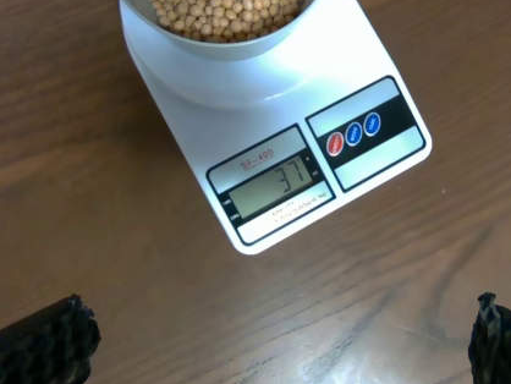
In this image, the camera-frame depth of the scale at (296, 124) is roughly 25.9 cm.
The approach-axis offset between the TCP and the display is 16.3 cm.
